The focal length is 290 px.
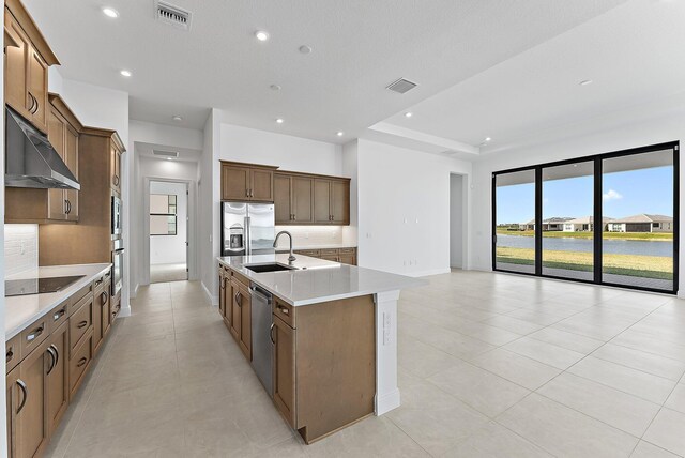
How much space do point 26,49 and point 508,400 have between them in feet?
14.2

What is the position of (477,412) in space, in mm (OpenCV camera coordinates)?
(942, 1278, 2023)

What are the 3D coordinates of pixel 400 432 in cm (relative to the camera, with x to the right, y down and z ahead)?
(37, 128, 182)

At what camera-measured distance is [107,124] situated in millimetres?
4043

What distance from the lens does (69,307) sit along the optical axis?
6.44ft

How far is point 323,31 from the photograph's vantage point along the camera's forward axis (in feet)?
9.40

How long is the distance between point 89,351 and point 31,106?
6.53ft

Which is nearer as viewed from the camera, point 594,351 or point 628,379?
point 628,379

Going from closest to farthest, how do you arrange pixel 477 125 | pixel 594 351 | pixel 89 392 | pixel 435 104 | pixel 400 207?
pixel 89 392 < pixel 594 351 < pixel 435 104 < pixel 477 125 < pixel 400 207

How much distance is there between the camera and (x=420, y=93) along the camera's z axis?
419 centimetres

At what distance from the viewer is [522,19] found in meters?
2.66

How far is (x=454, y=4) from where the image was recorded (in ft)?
8.21

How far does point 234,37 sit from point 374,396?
3501 mm

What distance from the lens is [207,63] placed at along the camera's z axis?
11.2 feet

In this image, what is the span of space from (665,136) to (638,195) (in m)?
1.10

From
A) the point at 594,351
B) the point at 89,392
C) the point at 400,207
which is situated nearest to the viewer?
the point at 89,392

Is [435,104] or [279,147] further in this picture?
[279,147]

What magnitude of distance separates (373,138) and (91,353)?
5.79m

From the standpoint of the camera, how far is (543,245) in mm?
7125

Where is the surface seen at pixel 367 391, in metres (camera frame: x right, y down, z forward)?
(0.17, 1.10, 1.98)

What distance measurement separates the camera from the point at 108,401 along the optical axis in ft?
7.10

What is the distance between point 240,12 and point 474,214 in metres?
7.81

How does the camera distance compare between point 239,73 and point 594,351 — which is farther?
point 239,73
